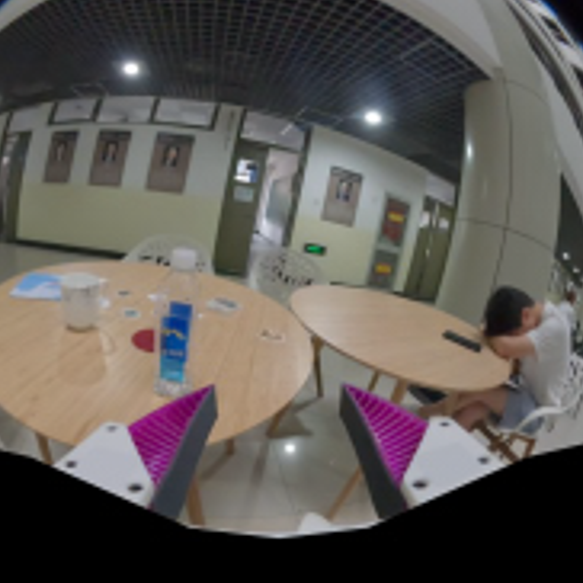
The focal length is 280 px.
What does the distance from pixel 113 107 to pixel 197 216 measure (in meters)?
2.305

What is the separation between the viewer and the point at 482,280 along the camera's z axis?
1.597 m

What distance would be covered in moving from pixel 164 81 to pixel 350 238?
3.685 meters

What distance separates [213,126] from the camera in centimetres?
337.8

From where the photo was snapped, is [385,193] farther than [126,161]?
Yes

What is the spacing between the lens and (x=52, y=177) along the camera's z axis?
2849 mm

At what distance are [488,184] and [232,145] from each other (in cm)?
330.8

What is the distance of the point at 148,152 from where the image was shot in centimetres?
324.7

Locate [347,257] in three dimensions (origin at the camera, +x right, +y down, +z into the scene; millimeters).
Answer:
(930, -552, 4560)

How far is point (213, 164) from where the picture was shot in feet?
11.702

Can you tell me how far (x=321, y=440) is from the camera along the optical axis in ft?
4.357

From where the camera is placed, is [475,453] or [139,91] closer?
[475,453]

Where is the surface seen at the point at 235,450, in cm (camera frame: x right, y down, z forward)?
(-25.2, 74.2, 113.9)

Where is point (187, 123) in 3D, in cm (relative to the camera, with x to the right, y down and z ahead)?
(-145.8, -238.9, 326.1)

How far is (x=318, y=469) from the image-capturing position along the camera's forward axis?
1127mm

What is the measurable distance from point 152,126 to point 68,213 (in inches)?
72.56

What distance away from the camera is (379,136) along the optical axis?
3552 millimetres

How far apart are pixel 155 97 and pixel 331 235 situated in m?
3.526

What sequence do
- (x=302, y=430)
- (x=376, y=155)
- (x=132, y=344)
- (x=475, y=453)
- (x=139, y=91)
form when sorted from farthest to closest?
(x=376, y=155)
(x=139, y=91)
(x=302, y=430)
(x=132, y=344)
(x=475, y=453)

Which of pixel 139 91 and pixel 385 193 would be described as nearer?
pixel 139 91

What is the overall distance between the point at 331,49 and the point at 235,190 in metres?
2.527

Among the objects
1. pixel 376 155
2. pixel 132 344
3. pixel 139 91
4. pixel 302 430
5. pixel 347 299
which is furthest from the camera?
pixel 376 155

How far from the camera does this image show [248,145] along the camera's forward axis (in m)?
3.660
